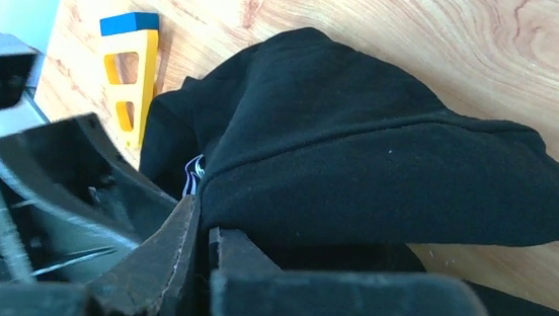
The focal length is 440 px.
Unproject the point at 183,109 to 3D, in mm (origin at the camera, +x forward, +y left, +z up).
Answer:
(397, 89, 45)

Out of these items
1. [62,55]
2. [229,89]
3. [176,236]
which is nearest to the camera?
[176,236]

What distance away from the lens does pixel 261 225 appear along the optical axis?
4.83 inches

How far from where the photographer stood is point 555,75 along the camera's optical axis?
268 mm

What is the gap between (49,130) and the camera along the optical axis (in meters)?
0.254

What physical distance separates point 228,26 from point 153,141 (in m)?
0.130

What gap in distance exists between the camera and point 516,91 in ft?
0.916

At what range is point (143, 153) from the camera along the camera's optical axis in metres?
0.415

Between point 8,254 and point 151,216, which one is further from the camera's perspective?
point 151,216

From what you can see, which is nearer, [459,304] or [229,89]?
[459,304]

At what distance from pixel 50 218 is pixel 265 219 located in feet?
0.519

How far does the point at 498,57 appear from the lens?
0.929 ft

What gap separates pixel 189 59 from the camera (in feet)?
1.417

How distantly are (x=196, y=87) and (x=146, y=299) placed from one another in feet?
1.144

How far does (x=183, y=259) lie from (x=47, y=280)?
0.183 m

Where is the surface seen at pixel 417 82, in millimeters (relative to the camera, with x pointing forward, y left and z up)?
(282, -85, 47)

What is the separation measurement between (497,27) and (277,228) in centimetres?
22.9

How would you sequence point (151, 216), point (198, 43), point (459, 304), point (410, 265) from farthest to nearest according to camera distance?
point (198, 43)
point (410, 265)
point (151, 216)
point (459, 304)

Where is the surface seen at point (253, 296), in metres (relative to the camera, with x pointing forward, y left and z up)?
(0.034, 0.002, -0.011)

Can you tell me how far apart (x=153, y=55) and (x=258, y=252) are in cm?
38.9

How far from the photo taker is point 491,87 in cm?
28.7

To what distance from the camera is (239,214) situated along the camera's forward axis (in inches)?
4.73

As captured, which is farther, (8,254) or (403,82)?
(403,82)
